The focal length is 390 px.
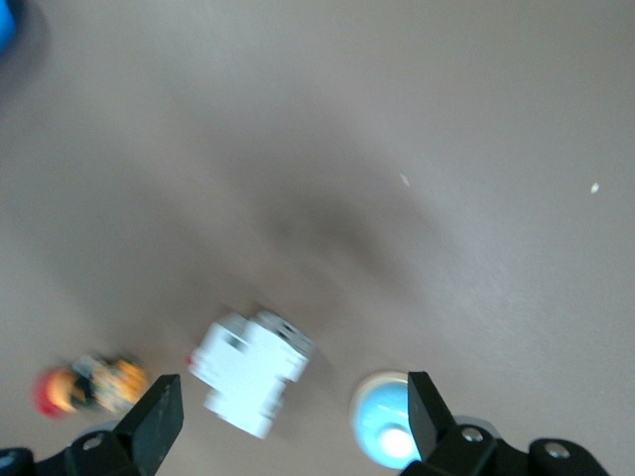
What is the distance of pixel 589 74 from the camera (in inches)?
10.19

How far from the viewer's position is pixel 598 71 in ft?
0.846

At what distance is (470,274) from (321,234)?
114 millimetres

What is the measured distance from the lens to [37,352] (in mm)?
348

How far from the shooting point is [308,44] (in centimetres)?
29.1

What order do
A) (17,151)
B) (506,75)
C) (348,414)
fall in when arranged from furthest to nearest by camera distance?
(17,151) → (348,414) → (506,75)

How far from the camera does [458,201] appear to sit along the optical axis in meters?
0.278

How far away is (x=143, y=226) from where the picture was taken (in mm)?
323

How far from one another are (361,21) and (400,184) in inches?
4.93

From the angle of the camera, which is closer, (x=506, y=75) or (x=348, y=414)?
(x=506, y=75)

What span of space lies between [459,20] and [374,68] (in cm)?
6.8

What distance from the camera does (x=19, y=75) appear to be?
33.6cm

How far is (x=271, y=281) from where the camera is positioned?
306 mm

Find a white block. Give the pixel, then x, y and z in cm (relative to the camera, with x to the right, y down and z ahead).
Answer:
(250, 372), at (-5.0, 9.6, 27.6)

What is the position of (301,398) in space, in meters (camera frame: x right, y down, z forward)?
(-0.015, 0.127, 0.307)

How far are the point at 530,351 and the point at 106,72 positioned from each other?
402 mm

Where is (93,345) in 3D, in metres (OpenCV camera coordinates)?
(-0.200, 0.094, 0.337)

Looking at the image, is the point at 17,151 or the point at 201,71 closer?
the point at 201,71
